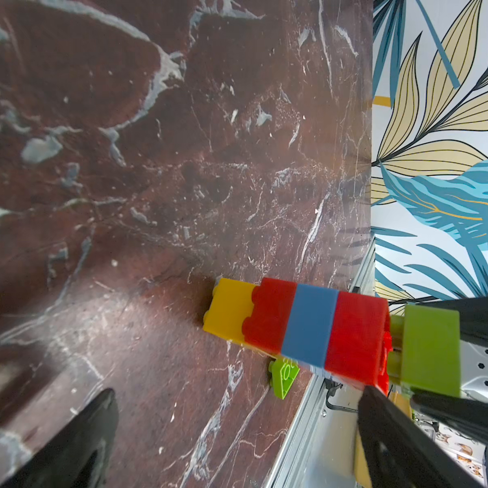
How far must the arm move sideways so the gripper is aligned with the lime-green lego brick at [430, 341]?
7.9 centimeters right.
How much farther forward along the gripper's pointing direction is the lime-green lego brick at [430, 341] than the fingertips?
2.1 centimeters.
